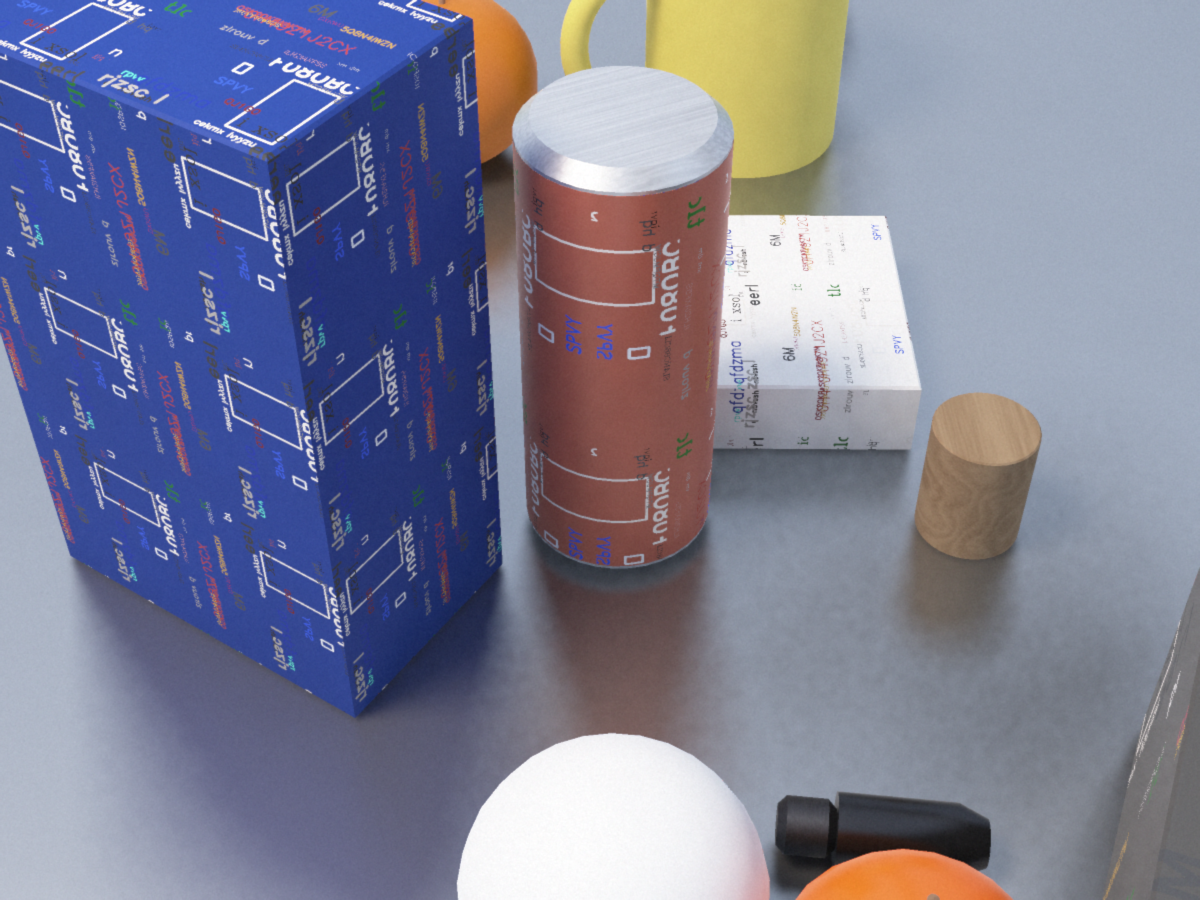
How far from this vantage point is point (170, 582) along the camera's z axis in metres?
0.446

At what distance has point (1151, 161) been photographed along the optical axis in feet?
2.041

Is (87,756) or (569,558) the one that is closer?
(87,756)

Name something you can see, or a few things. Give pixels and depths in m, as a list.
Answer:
- can (620, 308): 0.402 m
- cylinder (977, 475): 0.451 m

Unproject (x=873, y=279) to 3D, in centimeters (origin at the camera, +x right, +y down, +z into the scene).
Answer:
(8.7, -5.4, 52.7)

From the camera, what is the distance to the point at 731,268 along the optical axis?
1.742ft

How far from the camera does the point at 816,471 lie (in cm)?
50.0

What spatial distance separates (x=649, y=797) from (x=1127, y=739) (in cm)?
15.6

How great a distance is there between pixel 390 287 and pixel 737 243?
198mm

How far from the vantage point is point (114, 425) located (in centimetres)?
41.2

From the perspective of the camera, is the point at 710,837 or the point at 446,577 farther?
the point at 446,577

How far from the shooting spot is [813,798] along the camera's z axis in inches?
15.64

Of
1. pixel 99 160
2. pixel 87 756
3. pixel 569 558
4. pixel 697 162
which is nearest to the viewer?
pixel 99 160

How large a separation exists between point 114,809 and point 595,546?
0.468 feet

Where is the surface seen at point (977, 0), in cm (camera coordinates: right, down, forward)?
(16.1, -19.2, 71.2)

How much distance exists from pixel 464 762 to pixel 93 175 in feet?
0.560

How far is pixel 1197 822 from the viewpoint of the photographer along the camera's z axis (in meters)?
0.296

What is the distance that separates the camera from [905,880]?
1.101 feet
